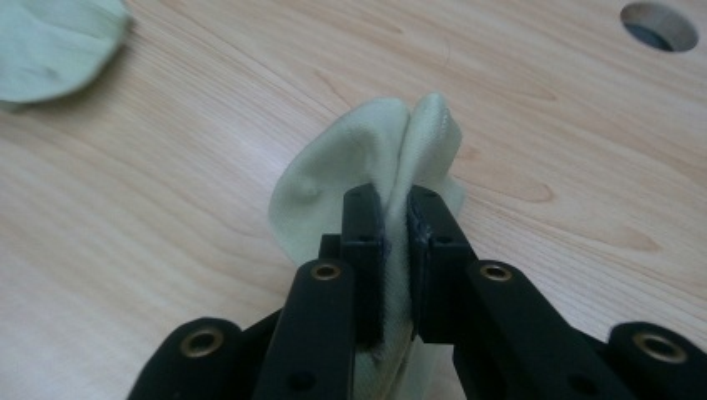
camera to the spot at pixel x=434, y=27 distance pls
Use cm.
22.8 cm.
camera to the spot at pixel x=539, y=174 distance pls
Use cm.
18.3 cm.
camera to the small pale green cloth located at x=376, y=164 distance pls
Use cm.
11.0 cm.
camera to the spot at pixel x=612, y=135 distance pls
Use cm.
19.7 cm.
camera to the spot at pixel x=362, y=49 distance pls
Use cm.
21.5 cm.
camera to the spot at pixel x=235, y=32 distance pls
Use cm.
21.6 cm.
